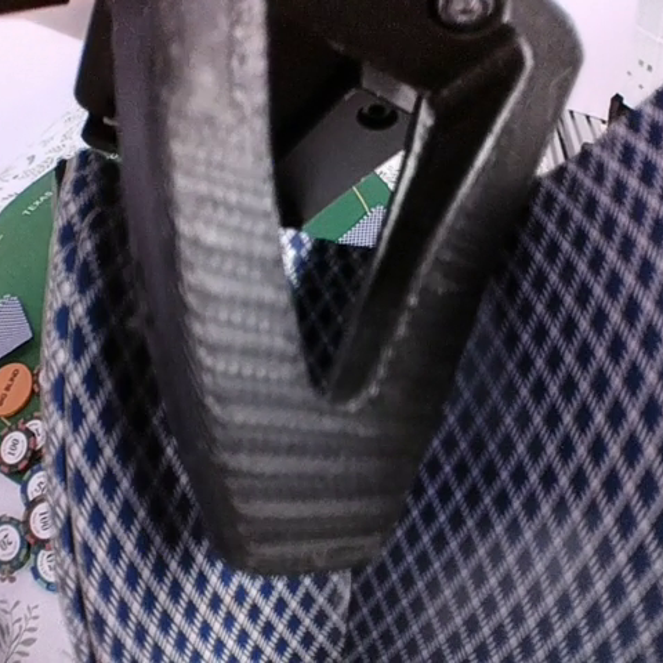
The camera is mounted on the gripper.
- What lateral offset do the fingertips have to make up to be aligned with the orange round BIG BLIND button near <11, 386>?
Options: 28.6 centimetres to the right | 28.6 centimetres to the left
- 28.6 centimetres to the left
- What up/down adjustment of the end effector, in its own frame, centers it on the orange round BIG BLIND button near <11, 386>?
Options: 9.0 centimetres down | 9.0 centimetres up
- 9.0 centimetres down
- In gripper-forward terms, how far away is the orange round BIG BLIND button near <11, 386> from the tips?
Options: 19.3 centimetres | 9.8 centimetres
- 19.3 centimetres
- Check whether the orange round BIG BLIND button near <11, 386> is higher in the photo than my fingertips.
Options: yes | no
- yes
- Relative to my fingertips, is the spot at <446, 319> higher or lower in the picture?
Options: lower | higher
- higher
